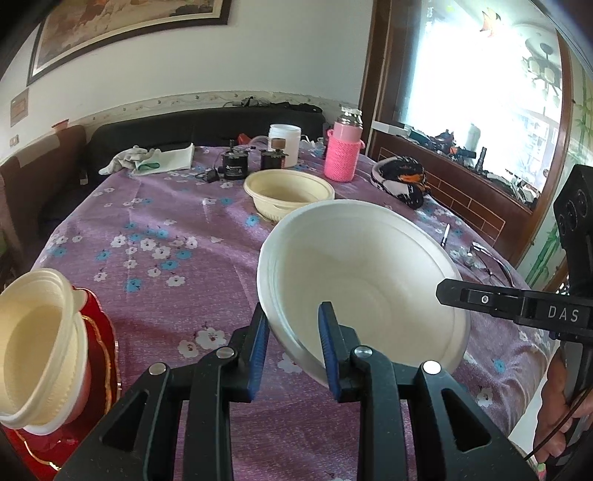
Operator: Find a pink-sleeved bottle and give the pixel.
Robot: column 342, row 151
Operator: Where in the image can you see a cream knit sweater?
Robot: not in view
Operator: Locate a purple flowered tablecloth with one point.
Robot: column 155, row 259
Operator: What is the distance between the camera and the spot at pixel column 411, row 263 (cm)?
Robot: 17.5
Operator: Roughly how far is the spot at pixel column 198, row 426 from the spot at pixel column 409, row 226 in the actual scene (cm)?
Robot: 19.5
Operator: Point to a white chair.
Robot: white chair not found
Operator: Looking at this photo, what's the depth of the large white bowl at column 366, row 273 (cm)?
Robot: 18.1
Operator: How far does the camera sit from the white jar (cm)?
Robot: 55.3
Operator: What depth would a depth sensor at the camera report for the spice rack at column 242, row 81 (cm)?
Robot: spice rack not visible
